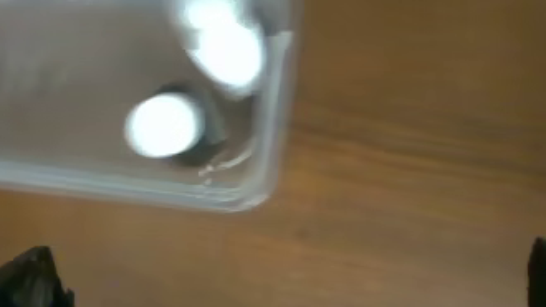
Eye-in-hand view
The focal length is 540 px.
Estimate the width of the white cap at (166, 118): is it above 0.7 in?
Yes.
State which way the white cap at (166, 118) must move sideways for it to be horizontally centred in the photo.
Right.
